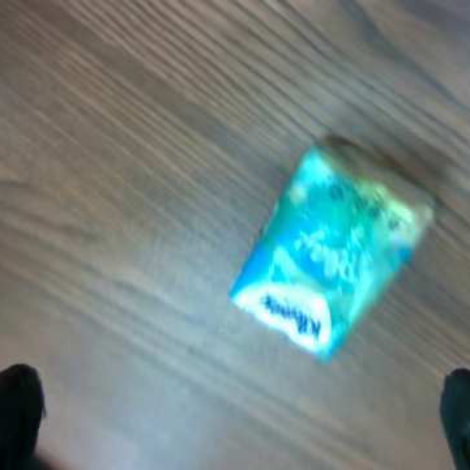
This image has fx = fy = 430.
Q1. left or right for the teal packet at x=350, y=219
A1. Looks like right.

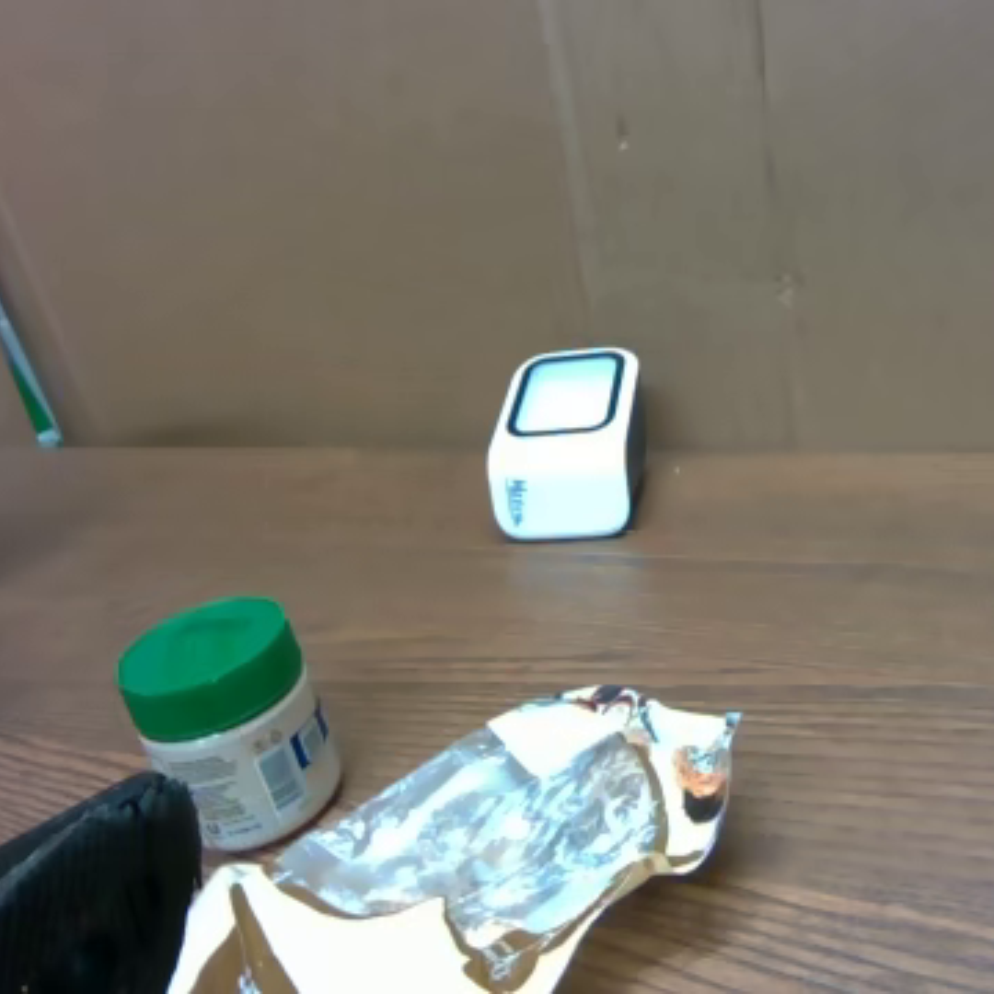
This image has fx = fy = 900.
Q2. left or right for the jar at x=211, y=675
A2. Looks like left.

